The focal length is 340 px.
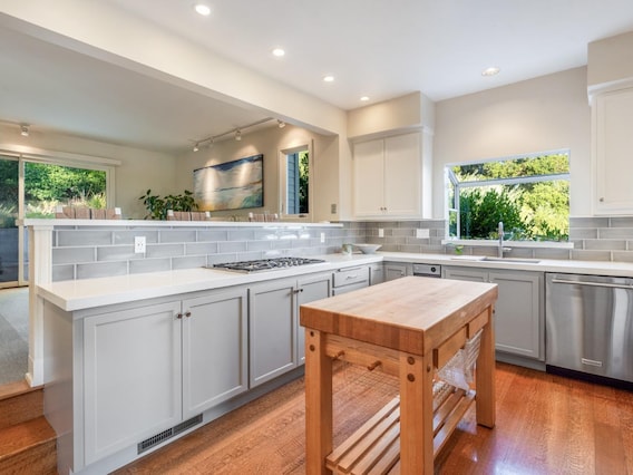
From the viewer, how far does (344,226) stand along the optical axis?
13.8ft

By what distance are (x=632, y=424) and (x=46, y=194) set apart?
308 inches

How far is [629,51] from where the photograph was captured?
2.49 meters

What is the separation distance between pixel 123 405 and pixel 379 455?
127 centimetres

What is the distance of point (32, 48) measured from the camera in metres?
2.91

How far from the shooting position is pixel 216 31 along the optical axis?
7.99 feet

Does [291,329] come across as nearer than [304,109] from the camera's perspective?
Yes

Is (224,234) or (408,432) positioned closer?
(408,432)

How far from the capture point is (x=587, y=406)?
2235 mm

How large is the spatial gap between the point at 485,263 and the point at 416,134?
5.28ft

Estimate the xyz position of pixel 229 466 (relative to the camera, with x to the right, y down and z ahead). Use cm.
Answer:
(-45, 118, 174)

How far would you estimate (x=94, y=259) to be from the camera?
6.93 ft

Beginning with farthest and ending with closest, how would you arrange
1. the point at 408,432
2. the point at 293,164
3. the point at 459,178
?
the point at 293,164 > the point at 459,178 > the point at 408,432

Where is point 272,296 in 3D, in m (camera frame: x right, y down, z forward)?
(-0.32, 0.42, 2.43)

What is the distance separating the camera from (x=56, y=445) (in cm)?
174

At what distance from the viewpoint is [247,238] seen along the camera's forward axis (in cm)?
304

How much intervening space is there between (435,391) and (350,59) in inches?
105

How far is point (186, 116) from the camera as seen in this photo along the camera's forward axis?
486 centimetres

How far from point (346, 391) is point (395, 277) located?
1425 mm

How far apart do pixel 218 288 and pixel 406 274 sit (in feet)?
6.77

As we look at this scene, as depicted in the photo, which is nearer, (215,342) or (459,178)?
(215,342)

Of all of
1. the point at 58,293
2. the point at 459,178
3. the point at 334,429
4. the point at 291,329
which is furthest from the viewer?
the point at 459,178

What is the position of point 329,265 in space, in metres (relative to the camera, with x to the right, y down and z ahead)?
(0.11, 0.25, 2.91)
